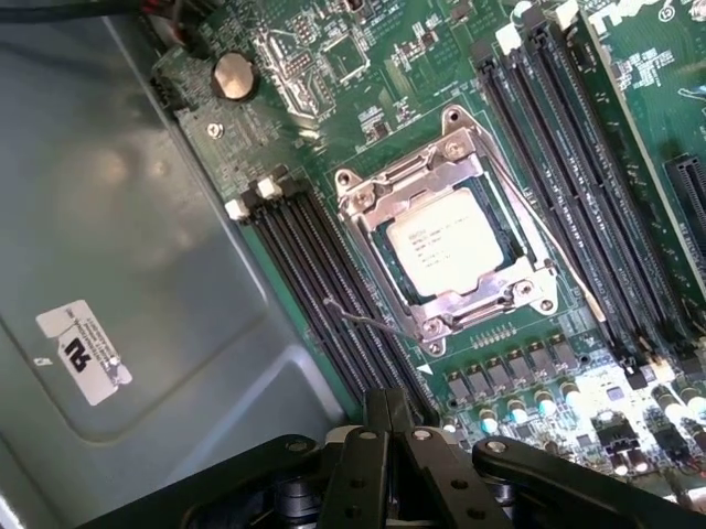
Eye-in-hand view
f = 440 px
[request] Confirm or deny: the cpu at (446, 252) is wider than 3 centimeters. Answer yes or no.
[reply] yes
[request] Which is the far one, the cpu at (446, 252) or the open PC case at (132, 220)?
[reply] cpu
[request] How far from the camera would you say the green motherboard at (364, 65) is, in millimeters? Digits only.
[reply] 190
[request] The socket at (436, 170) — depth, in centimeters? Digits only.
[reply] 18.7
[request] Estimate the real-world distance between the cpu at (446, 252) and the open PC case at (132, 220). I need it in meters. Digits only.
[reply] 0.131
